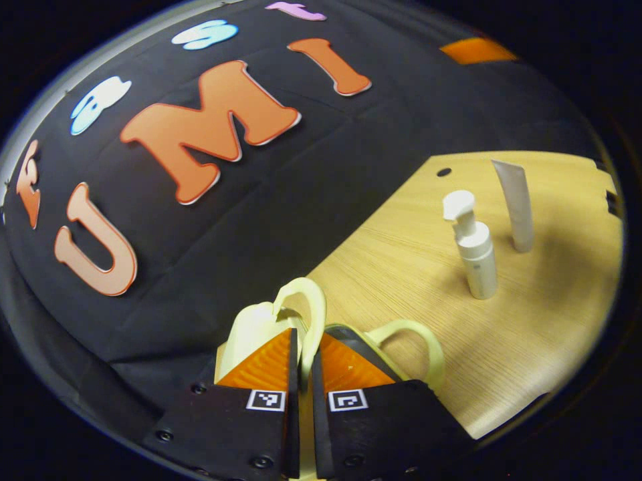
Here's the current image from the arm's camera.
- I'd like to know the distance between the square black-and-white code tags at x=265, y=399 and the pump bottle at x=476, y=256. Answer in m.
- Approximately 0.237 m
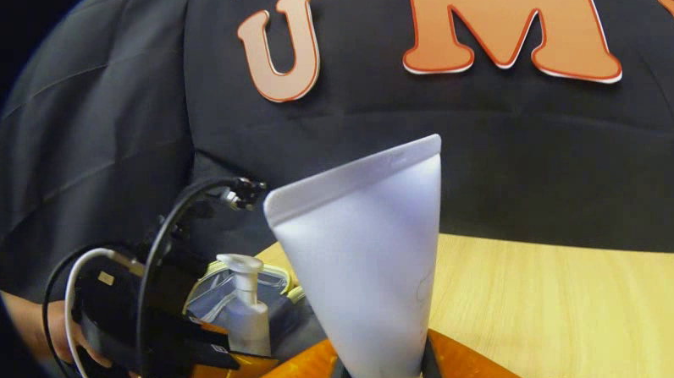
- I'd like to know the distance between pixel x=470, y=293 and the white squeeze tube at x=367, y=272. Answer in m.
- Approximately 0.398 m
